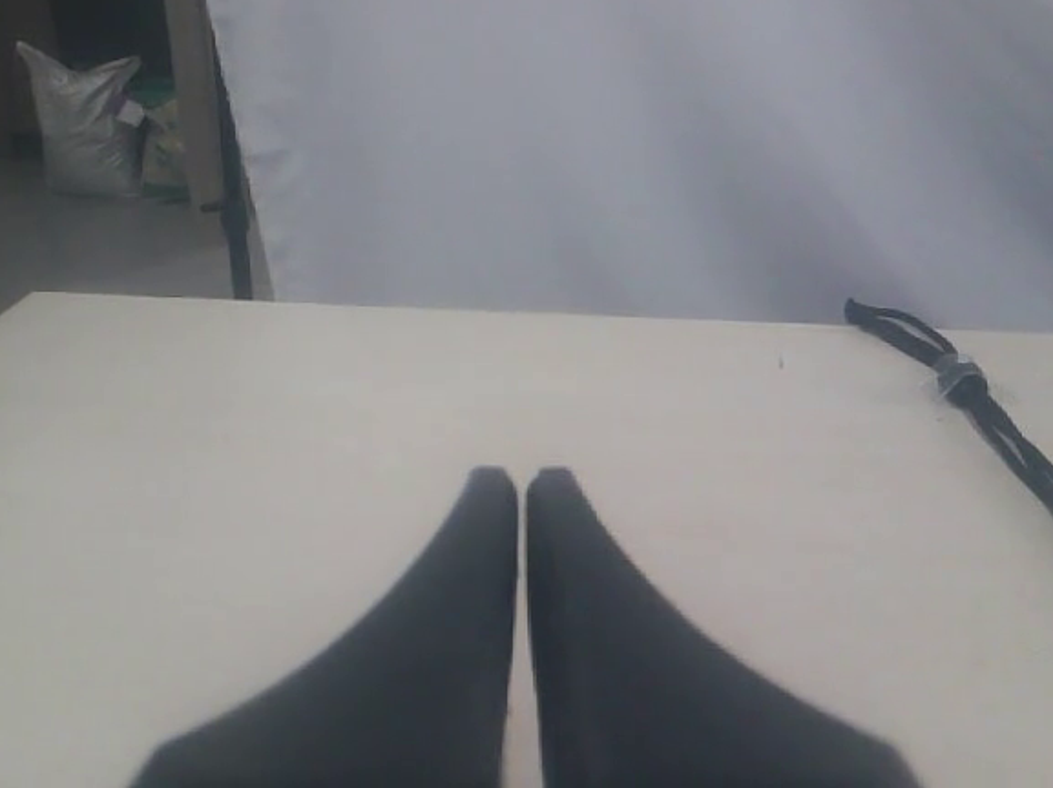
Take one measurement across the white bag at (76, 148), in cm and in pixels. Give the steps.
Physical size ≈ 41.6 cm
Endpoints: (76, 194), (78, 72)
Size in pixels = √((78 - 76)² + (194 - 72)²) = 122 px
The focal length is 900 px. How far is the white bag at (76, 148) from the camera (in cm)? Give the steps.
Depth = focal length × physical size / size in pixels = 900 × 41.6 / 122 = 306.9 cm
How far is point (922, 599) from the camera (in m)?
0.432
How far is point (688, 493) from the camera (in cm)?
51.1
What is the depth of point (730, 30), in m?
0.901
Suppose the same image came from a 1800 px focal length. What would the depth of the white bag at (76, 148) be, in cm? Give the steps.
Depth = focal length × physical size / size in pixels = 1800 × 41.6 / 122 = 613.8 cm
